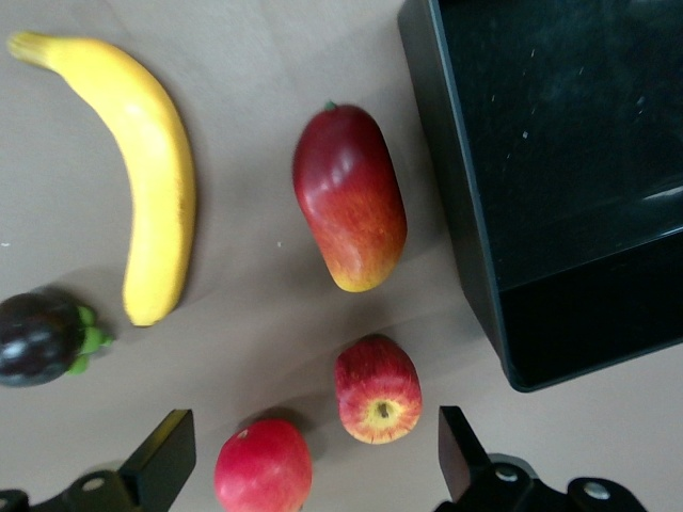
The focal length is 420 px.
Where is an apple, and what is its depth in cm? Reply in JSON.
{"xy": [376, 376], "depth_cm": 28.8}
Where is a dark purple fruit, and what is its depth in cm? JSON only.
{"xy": [41, 325], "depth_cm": 26.4}
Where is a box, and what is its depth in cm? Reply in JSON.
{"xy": [549, 98], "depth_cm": 28.1}
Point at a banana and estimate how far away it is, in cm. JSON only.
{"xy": [112, 82], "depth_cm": 22.8}
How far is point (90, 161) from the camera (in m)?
0.27
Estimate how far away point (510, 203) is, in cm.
30.7
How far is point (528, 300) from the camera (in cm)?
31.8
